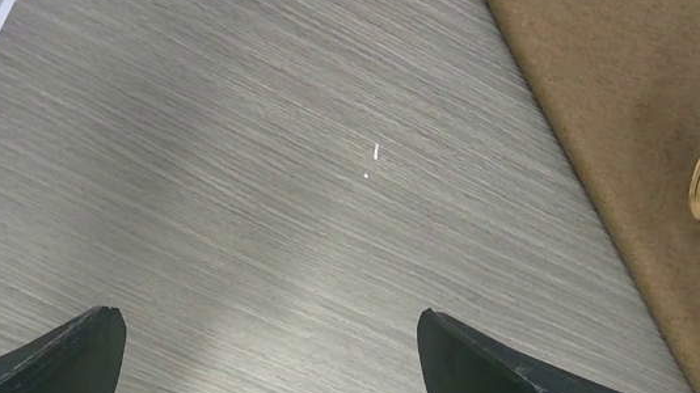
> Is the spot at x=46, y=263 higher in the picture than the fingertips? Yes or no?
Yes.
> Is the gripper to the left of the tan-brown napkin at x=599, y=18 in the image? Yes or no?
Yes.
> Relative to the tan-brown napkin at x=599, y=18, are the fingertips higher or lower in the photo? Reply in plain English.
In the photo, the fingertips appear lower than the tan-brown napkin at x=599, y=18.
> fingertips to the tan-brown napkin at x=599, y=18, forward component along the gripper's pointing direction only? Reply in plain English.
Moving straight along its axis, the tool tip reaches the level of the tan-brown napkin at x=599, y=18 after 0.273 metres.
